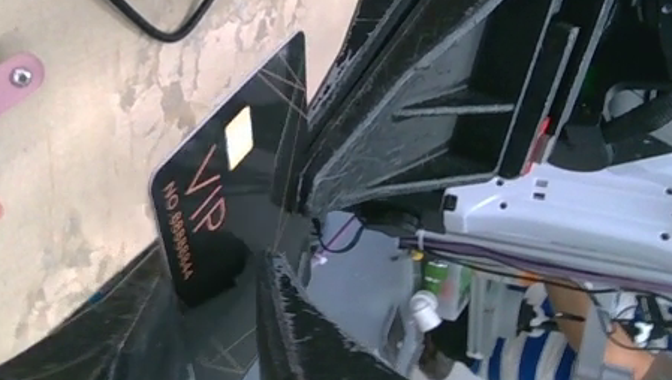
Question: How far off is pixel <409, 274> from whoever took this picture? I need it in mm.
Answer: The depth is 1023 mm.

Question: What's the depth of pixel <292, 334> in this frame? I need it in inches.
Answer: Approximately 3.7 in.

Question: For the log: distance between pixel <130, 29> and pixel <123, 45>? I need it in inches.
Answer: Somewhere around 0.5 in.

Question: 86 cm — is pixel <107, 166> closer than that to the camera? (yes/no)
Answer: Yes.

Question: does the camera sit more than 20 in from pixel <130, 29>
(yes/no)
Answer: No.

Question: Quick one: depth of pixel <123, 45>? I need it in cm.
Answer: I'd say 37.8 cm.

